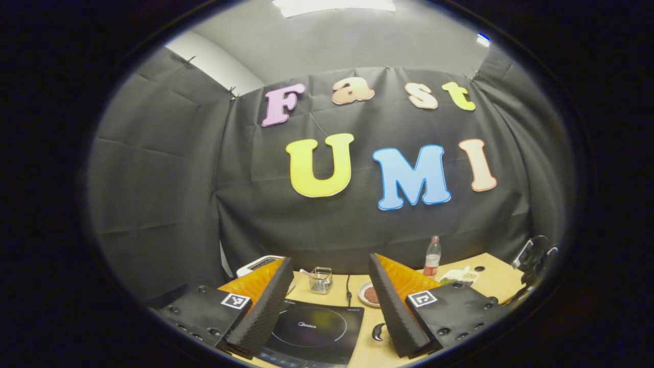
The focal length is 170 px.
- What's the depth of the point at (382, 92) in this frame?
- 77.8 centimetres
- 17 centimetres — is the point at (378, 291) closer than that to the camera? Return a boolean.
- True
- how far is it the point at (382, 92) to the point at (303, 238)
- 102.6 centimetres
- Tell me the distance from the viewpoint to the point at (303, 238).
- 75.9 centimetres
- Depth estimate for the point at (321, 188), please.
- 74.9 centimetres
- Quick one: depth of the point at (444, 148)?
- 64.7 centimetres
